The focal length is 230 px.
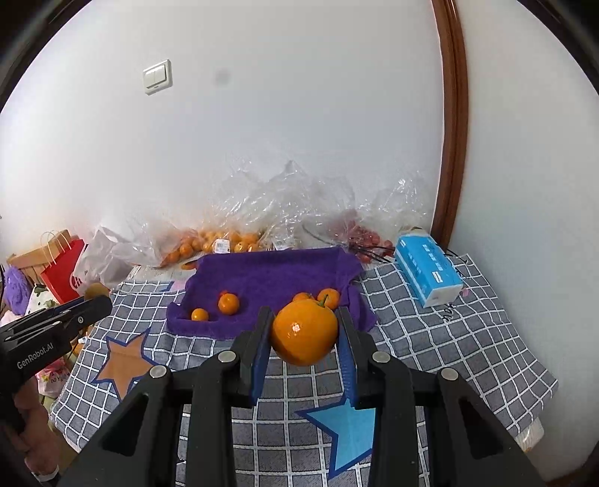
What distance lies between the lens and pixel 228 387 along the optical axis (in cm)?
6.6

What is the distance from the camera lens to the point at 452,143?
493 mm

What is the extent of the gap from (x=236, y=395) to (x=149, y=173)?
0.71 m

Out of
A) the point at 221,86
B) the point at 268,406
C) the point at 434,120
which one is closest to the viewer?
the point at 268,406

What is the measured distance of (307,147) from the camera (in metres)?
0.54

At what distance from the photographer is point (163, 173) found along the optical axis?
54.9 cm

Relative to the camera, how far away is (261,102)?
47.1 cm

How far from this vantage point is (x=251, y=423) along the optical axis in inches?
9.75

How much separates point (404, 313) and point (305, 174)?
414mm

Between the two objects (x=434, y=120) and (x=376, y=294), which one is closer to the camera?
(x=376, y=294)

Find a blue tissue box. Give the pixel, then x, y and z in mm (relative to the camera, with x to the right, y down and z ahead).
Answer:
[429, 274], at (232, 35, 383)

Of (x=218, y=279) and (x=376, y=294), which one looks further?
(x=218, y=279)

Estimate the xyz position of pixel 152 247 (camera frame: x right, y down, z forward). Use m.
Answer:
(-0.361, -0.017, 0.464)

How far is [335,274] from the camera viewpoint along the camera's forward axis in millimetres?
495

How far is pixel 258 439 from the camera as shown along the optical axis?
0.749ft

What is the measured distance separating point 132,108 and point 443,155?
0.92 meters

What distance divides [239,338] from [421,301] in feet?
1.31

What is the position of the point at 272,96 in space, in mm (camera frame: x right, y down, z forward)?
(-78, -387, 465)

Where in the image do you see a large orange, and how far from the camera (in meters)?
(303, 332), 0.090 meters
